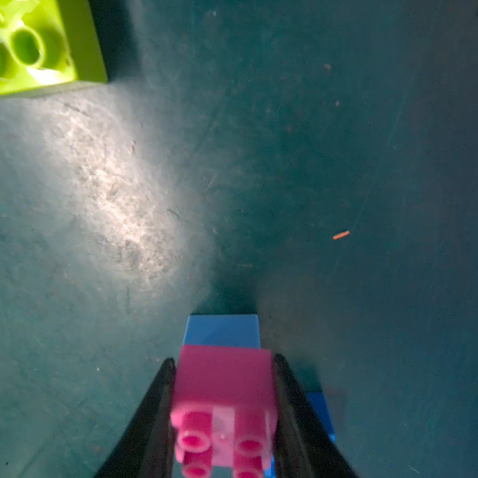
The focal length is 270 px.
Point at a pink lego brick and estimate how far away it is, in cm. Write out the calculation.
Pixel: (224, 414)
Edges: (171, 411), (277, 411)
Size in the image = 277 - 171 = 106 px
Actual size ≈ 3.1 cm
Depth = focal length × actual size / size in the image = 270 × 3.1 / 106 = 7.9 cm
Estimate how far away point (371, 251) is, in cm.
10.6
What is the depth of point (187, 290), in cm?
11.9
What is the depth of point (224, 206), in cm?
10.3
